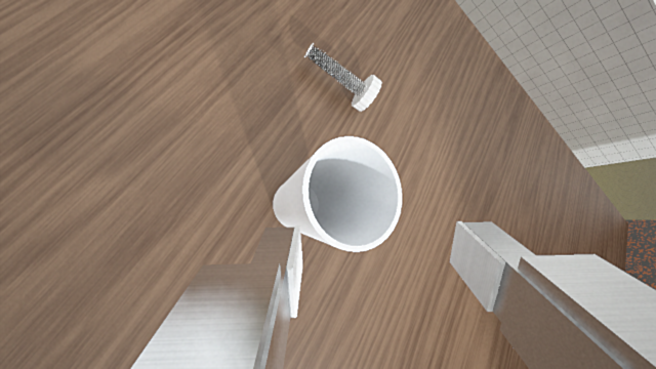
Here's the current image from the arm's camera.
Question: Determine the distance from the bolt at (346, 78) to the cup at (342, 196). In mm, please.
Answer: 131

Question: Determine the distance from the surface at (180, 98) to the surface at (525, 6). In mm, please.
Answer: 709

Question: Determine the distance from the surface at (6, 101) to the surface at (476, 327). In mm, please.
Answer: 501

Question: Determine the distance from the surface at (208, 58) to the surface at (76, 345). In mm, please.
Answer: 237

